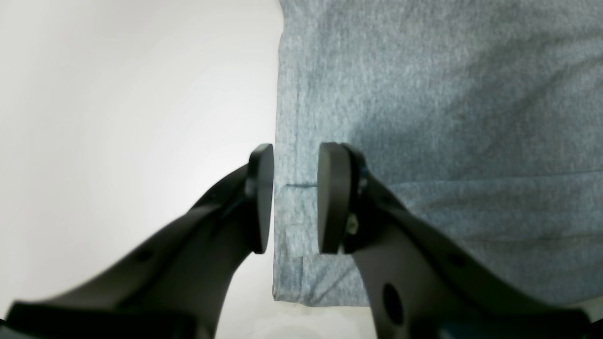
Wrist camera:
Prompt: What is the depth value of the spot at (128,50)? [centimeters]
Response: 24.6 centimeters

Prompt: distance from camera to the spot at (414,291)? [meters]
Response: 0.066 meters

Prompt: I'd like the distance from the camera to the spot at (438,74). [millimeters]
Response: 225 millimeters

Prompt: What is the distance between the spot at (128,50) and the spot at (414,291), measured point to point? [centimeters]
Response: 30.8 centimeters

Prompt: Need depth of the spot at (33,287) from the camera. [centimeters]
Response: 26.3 centimeters

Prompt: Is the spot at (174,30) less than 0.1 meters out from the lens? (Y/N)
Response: N

